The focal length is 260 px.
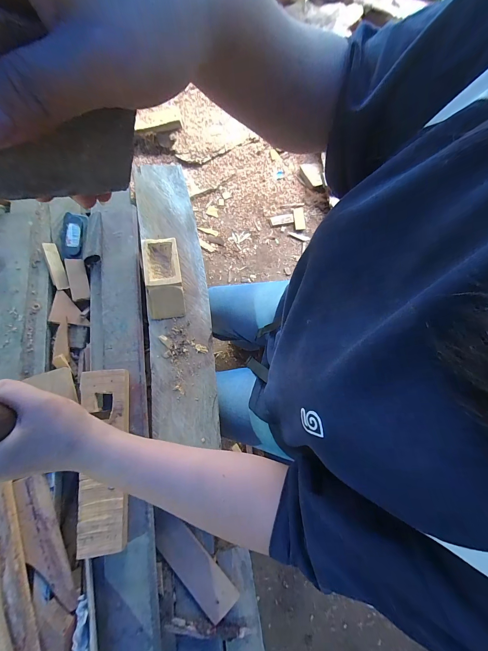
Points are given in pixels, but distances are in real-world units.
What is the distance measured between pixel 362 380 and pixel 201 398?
0.34m

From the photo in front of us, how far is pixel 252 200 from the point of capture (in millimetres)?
1470

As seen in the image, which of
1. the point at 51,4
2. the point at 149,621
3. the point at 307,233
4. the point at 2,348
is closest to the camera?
the point at 51,4

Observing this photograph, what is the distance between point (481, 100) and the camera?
0.16m

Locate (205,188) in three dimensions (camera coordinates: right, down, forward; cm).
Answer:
(-21.2, -75.8, 142.9)

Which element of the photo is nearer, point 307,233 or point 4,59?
point 4,59

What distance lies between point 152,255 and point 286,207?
117.6 centimetres

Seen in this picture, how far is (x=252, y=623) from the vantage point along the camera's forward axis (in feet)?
1.43

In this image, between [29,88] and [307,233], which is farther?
[307,233]

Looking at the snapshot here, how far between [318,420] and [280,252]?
1278 millimetres

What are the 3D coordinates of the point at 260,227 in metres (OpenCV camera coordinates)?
(0.090, -0.535, 1.408)

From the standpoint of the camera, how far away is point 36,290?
494 mm

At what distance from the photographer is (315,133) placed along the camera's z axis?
0.25 m

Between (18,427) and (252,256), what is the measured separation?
1.23 metres

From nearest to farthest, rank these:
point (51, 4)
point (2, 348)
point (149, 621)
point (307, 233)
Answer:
point (51, 4)
point (149, 621)
point (2, 348)
point (307, 233)

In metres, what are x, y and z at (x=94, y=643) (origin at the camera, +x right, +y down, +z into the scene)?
(-0.196, 0.417, 0.339)

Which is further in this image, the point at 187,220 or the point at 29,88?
the point at 187,220

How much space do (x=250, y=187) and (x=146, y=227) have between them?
1115 mm

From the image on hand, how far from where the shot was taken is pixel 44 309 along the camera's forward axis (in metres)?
0.49

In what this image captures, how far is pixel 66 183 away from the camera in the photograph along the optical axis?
5.36 inches

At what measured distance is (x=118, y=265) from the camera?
0.52 m

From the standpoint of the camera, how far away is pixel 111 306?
48.9 centimetres

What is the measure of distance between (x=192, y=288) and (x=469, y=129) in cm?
44.1
